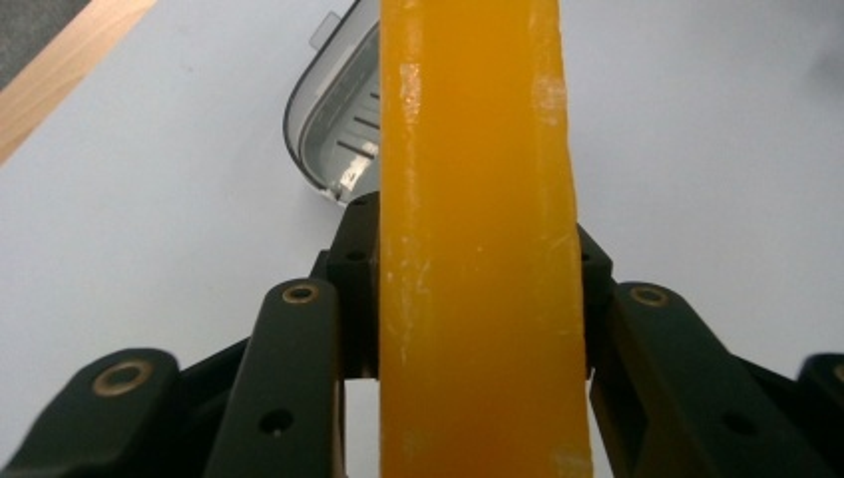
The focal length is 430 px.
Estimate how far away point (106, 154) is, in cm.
26.6
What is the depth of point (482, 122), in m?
0.08
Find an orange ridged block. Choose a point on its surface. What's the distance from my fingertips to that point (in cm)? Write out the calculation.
Where the fingertips would meet: pixel (441, 220), depth ~ 10.8 cm
Orange ridged block: pixel (484, 355), depth ~ 7.1 cm
Ahead = object depth - fingertip depth = 7.1 - 10.8 = -3.7 cm
Right of the fingertips ~ 0.6 cm
Down from the fingertips ~ 2.4 cm
Distance = sqrt(ahead**2 + right**2 + down**2) = sqrt((-3.7)**2 + 0.6**2 + 2.4**2) = 4.5 cm
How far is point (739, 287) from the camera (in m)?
0.23
